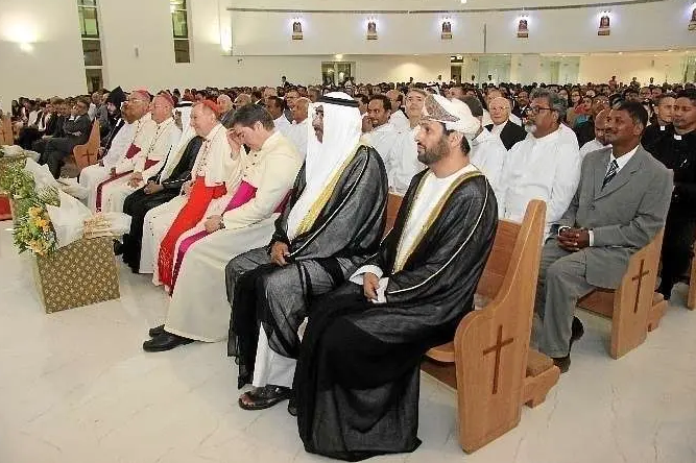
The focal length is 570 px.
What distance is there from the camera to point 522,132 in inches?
205

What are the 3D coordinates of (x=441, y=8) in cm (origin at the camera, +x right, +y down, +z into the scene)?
(340, -805, 2053)

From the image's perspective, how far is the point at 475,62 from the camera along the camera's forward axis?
2378 centimetres

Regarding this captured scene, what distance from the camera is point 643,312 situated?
133 inches

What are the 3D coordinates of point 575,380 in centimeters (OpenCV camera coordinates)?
(123, 80, 307)

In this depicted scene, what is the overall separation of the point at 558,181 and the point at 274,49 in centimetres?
1790

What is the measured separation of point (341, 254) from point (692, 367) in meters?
2.07

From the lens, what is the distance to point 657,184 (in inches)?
122

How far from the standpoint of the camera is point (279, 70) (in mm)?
20381

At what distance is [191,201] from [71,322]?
115 cm

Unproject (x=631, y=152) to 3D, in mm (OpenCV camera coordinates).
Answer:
(1623, -451, 3246)

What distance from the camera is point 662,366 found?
10.5ft

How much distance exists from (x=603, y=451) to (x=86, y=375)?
106 inches

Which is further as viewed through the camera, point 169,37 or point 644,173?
point 169,37

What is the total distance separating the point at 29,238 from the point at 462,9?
63.5 ft

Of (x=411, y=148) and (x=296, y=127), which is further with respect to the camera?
(x=296, y=127)

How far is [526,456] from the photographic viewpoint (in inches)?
96.5

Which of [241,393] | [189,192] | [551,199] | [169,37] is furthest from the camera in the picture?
[169,37]

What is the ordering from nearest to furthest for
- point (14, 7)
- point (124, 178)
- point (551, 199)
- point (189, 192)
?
point (551, 199) < point (189, 192) < point (124, 178) < point (14, 7)

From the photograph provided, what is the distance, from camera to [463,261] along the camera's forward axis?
236 cm

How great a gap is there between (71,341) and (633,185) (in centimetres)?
351

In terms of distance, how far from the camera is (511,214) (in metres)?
3.81
